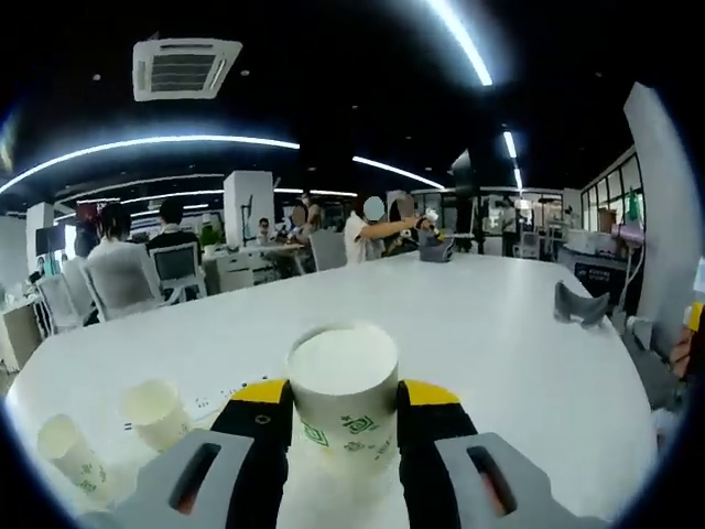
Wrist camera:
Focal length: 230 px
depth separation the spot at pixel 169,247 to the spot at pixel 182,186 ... 9.7 ft.
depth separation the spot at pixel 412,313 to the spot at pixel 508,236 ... 11.8 ft.
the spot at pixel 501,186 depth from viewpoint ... 14.9 ft.
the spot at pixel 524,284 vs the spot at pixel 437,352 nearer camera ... The spot at pixel 437,352.
